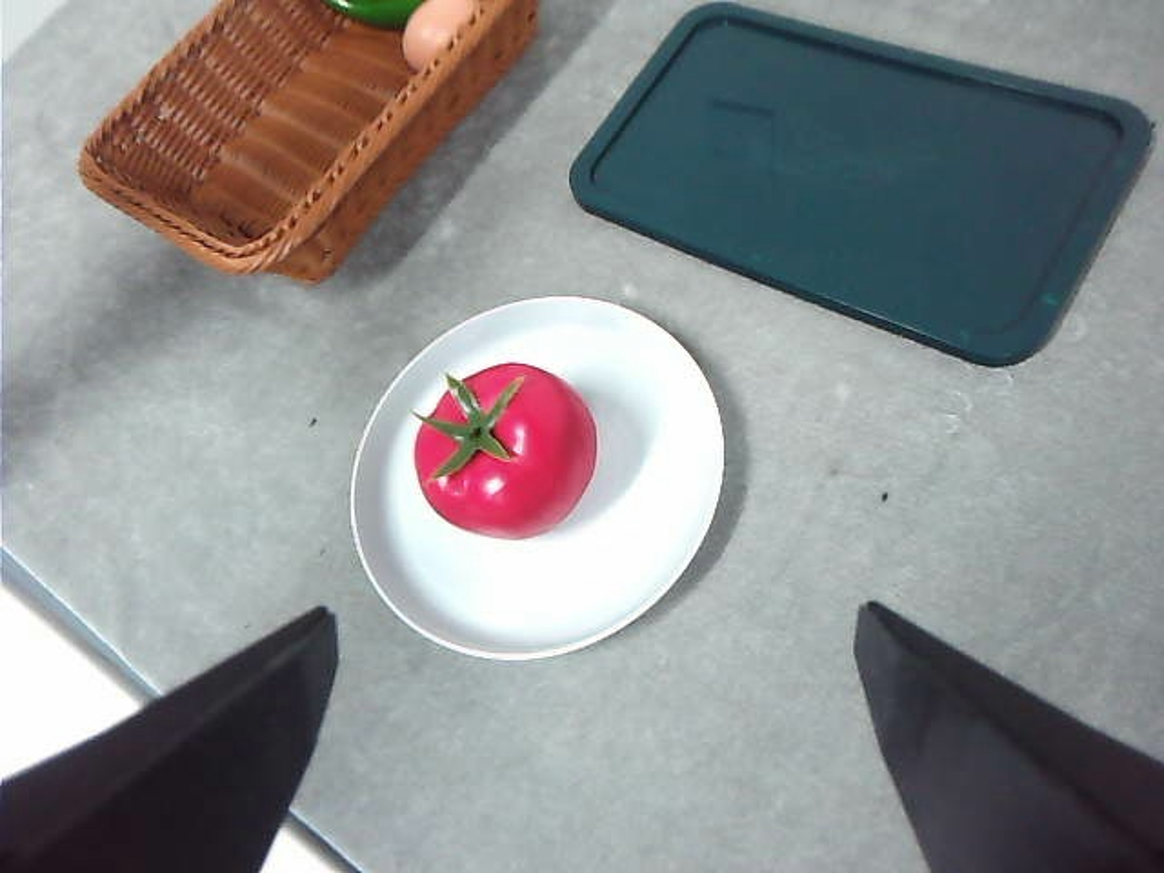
Edge to edge, the plate spans 7.3 inches.
The camera is separated from the tomato by 13.6 inches.
